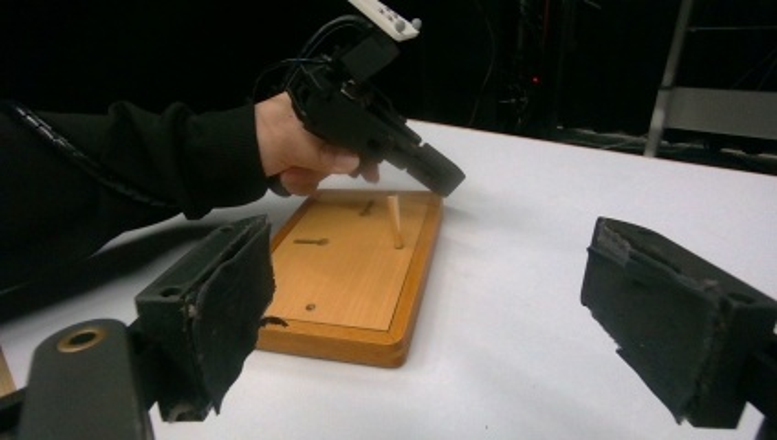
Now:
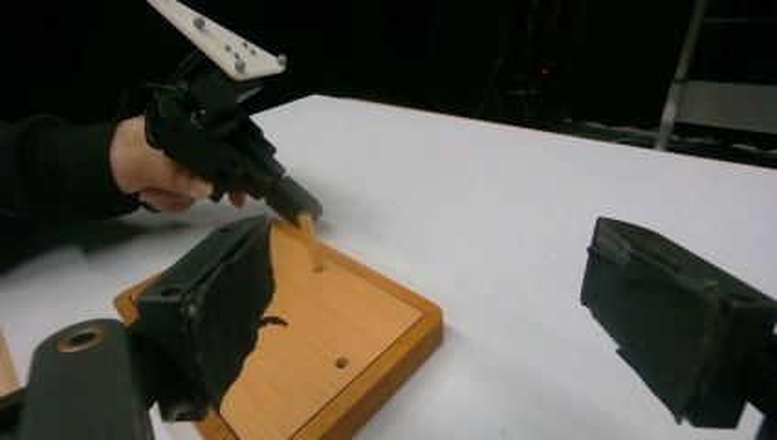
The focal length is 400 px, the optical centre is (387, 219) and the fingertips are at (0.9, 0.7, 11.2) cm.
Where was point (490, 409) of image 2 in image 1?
[473, 406]
